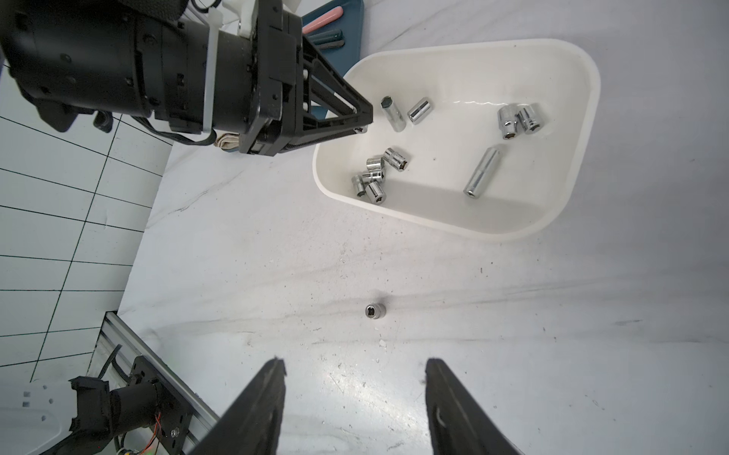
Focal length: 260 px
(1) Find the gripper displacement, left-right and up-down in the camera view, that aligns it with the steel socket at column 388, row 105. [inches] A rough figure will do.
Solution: It needs 1 inch to the right and 3 inches up.
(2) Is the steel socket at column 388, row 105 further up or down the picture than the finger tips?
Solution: The steel socket at column 388, row 105 is further up in the picture.
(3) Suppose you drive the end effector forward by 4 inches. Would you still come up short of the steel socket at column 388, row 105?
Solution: yes
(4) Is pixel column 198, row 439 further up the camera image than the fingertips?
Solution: No.
